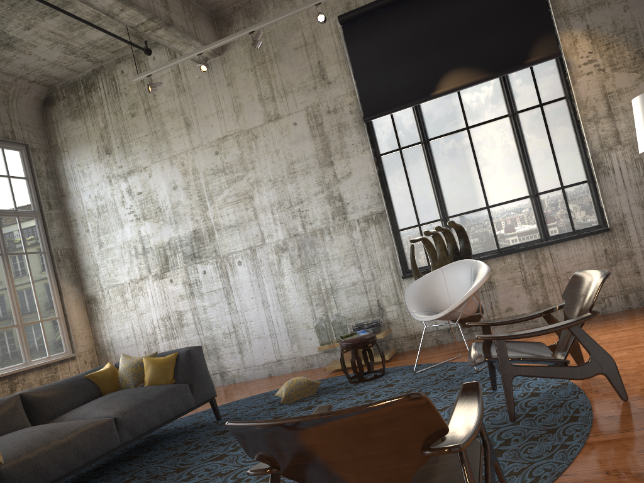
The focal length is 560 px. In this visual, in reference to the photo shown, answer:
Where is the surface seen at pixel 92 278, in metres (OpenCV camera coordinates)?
(-3.71, 0.30, 8.99)

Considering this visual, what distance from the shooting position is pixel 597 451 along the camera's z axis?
2838mm

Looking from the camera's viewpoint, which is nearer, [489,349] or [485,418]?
[485,418]

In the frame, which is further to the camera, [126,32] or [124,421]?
[126,32]

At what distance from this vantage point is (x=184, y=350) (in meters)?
5.64

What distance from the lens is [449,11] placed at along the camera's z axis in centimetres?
693

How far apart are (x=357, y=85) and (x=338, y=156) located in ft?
3.15

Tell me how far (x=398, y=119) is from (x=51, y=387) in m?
5.12

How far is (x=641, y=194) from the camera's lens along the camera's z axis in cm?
636

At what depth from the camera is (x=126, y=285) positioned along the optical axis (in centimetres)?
878

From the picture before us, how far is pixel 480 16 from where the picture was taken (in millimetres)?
6820

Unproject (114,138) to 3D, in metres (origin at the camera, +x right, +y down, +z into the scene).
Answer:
(-3.24, -1.89, 8.71)

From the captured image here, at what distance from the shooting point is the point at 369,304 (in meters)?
7.48

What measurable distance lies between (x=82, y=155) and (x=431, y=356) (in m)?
6.31

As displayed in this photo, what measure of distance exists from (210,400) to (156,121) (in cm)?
463

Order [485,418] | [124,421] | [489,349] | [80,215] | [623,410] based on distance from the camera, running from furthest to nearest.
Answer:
[80,215] → [124,421] → [489,349] → [485,418] → [623,410]

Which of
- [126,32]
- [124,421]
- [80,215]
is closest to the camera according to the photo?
[124,421]

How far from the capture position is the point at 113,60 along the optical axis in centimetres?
865

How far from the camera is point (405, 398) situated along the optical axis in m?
1.66

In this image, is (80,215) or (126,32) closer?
(126,32)

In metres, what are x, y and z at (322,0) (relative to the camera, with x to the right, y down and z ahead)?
(0.01, -2.97, 6.41)

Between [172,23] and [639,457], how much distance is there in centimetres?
664

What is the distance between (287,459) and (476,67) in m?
6.13
